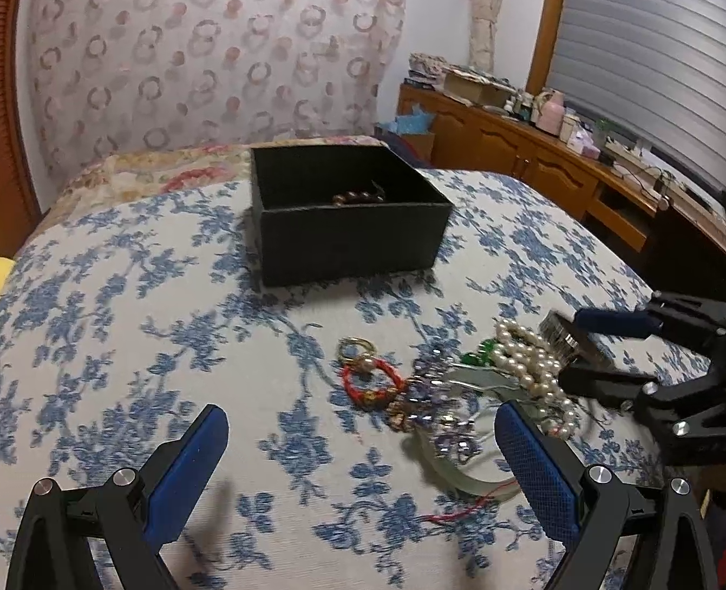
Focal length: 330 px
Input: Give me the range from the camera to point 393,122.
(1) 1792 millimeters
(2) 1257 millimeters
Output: 1
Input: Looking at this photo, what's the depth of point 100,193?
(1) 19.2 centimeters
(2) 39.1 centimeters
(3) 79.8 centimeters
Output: 3
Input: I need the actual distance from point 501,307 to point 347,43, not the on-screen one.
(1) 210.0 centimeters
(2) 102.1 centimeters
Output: 1
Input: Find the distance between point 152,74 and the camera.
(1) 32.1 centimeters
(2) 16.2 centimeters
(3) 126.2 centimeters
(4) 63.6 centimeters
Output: 3
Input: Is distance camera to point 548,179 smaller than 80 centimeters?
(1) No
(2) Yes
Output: 1
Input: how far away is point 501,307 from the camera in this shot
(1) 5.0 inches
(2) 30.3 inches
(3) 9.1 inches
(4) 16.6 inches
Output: 3
